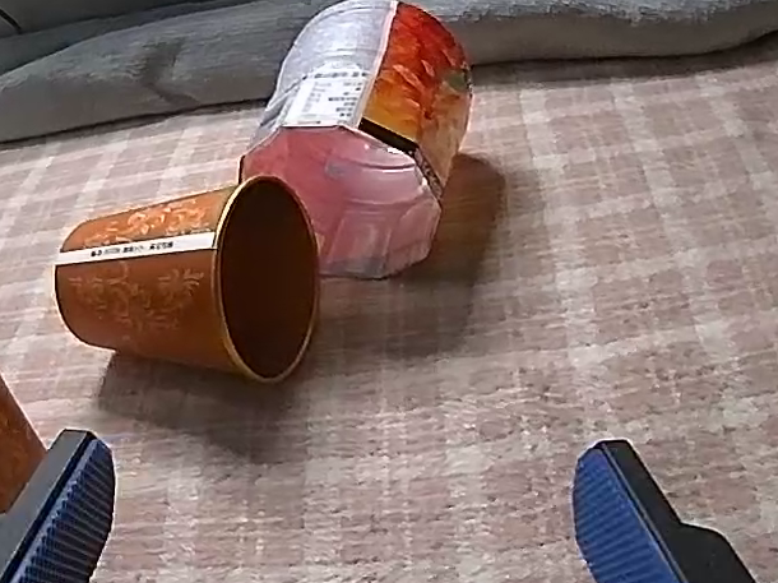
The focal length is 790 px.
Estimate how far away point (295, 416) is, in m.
0.271
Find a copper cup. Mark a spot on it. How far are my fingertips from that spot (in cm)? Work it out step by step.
Where the fingertips would meet: pixel (342, 462), depth ≈ 12.9 cm
Copper cup: pixel (207, 276), depth ≈ 24.8 cm
Ahead = object depth - fingertip depth = 24.8 - 12.9 = 11.9 cm
Right of the fingertips ≈ -4.2 cm
Down from the fingertips ≈ -2.7 cm
Straight-line distance = sqrt(ahead^2 + right^2 + down^2) = sqrt(11.9^2 + (-4.2)^2 + (-2.7)^2) = 12.9 cm
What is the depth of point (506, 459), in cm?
23.9
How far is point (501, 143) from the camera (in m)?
0.369
